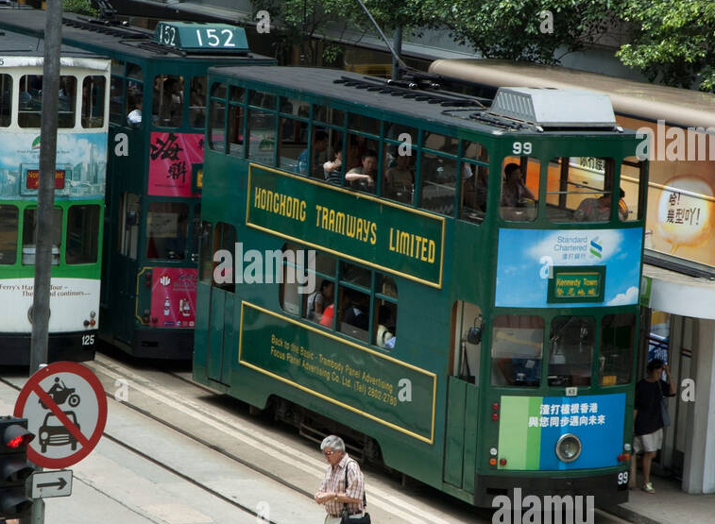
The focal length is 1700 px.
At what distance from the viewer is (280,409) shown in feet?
65.3

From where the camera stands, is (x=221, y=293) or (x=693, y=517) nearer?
(x=693, y=517)

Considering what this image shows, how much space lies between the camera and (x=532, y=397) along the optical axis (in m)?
16.4

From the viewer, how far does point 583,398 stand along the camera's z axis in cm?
1664

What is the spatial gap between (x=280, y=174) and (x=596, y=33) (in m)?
11.8

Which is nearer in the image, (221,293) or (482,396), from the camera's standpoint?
(482,396)

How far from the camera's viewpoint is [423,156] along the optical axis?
17132 millimetres

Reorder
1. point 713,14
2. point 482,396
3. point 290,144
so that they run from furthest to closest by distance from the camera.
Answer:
point 713,14, point 290,144, point 482,396

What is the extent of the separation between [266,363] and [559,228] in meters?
4.70

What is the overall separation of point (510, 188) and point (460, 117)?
1032 millimetres

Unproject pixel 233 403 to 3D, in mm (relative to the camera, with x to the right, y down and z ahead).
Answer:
(-1547, 1773, 21232)

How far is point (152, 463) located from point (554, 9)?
11.7 meters

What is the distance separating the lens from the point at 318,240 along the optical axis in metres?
18.7

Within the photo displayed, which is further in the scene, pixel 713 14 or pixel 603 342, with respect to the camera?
pixel 713 14

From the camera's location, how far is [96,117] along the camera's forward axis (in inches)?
827

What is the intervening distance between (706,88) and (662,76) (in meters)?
2.69

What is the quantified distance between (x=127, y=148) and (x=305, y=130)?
3.73 metres

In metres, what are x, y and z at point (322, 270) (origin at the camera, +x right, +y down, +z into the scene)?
(-0.39, 0.09, 18.79)

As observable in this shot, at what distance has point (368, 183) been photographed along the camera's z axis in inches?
710

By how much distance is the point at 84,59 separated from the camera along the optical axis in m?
20.8

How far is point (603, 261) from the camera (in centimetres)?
1654

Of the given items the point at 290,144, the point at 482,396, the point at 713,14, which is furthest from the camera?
the point at 713,14

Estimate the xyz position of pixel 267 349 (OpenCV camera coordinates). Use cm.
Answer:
(-103, 101, 1962)
